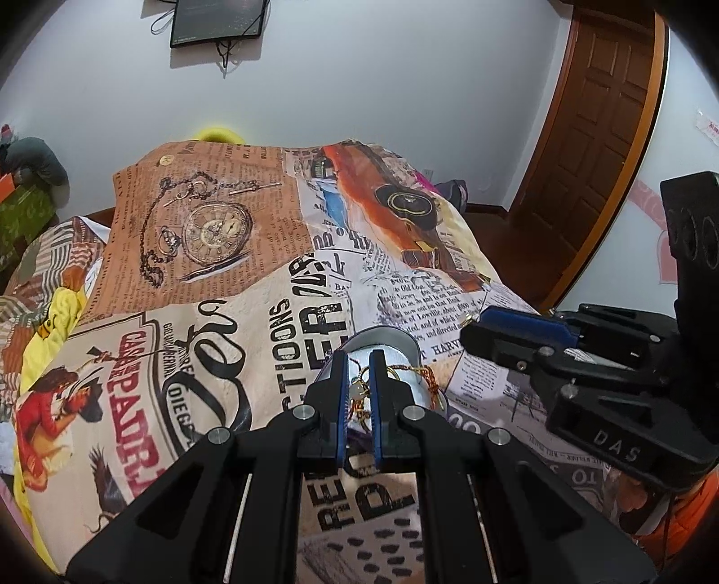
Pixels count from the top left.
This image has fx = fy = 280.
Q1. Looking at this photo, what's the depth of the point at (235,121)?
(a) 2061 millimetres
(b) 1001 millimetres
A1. (b) 1001 millimetres

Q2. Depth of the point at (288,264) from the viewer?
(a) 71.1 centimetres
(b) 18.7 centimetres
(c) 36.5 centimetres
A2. (c) 36.5 centimetres

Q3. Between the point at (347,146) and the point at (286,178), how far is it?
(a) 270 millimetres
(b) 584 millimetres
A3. (a) 270 millimetres

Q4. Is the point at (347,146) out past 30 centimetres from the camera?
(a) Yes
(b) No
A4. (a) Yes

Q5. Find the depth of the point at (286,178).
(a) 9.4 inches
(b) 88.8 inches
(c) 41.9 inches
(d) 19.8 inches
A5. (d) 19.8 inches

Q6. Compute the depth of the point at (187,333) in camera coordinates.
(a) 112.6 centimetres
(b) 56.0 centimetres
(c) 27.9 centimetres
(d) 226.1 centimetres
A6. (c) 27.9 centimetres

